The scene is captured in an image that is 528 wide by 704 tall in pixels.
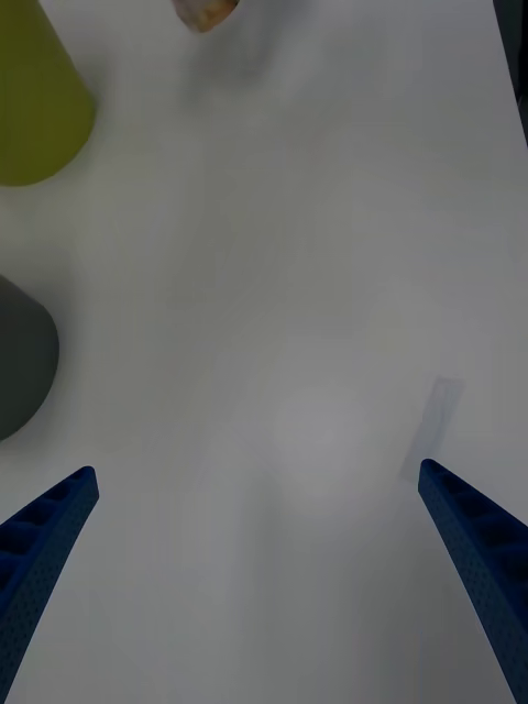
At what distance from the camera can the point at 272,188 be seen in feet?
1.414

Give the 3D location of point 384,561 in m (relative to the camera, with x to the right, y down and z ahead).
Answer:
(0.087, 0.148, 0.307)

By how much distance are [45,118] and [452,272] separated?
1.415ft

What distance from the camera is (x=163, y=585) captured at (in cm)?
33.3

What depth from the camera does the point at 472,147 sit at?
400 millimetres

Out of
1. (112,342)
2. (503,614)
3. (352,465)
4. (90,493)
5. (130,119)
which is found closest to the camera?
(503,614)

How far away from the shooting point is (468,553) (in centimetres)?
10.6

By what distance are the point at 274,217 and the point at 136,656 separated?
0.388m

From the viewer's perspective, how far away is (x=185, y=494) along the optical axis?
0.355m

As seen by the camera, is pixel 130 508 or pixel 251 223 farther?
pixel 251 223

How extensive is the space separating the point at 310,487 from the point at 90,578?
19.2 centimetres

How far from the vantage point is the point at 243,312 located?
398 millimetres

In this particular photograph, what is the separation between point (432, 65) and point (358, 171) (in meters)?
0.141

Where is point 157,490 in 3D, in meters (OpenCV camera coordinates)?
(-0.087, 0.114, 0.361)

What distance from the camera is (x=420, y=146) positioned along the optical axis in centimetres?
41.2

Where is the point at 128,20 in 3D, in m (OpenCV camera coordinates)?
(-0.170, -0.423, 0.541)

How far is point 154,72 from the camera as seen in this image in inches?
19.92

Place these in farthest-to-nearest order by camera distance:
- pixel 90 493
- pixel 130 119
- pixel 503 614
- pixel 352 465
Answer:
pixel 130 119
pixel 352 465
pixel 90 493
pixel 503 614

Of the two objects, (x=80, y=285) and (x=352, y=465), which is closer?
(x=352, y=465)

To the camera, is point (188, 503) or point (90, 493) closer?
point (90, 493)

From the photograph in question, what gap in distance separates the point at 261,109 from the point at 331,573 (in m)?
0.450

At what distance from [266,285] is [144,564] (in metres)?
0.258

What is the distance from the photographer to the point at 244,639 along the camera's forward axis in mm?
307
